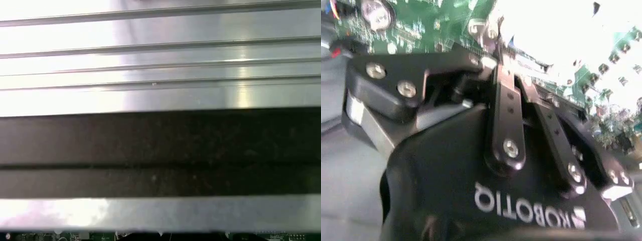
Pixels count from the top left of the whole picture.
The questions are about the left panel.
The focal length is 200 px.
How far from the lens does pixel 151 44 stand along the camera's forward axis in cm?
19.2

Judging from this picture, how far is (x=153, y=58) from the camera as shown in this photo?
7.63 inches
